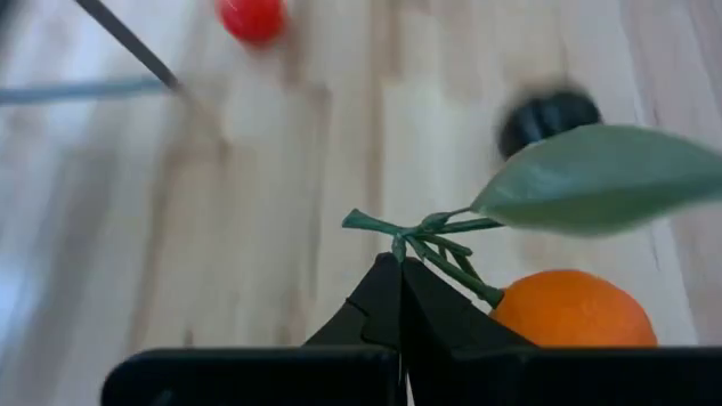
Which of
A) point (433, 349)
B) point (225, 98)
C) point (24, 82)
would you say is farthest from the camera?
point (24, 82)

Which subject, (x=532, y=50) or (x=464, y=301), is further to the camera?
(x=532, y=50)

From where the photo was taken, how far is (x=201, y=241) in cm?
26.9

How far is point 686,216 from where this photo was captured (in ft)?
0.72

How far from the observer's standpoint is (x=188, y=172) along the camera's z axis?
291mm

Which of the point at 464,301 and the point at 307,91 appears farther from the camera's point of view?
the point at 307,91

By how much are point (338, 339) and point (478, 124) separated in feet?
0.77

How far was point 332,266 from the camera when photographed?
0.25 metres

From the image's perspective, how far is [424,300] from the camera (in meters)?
0.08

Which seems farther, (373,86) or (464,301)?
(373,86)

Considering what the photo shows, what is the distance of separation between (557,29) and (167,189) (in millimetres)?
325

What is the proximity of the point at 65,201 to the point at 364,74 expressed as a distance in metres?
0.27

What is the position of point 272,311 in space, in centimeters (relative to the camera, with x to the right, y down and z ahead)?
(-5.9, 7.2, 24.3)

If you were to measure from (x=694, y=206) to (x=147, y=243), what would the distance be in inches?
14.43

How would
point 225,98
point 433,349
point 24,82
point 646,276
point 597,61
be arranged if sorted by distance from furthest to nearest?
1. point 24,82
2. point 225,98
3. point 597,61
4. point 646,276
5. point 433,349

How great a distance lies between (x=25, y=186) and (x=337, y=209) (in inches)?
10.80

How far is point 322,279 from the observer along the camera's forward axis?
0.803 feet

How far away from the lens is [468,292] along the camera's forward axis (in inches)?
8.76

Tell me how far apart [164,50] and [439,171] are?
27.6 centimetres

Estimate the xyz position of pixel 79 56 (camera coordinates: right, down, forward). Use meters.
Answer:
(-0.273, -0.142, 0.357)

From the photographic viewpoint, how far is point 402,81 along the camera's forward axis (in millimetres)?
286

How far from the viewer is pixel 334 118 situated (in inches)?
11.22

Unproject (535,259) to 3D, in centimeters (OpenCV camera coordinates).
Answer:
(10.8, 3.5, 22.7)
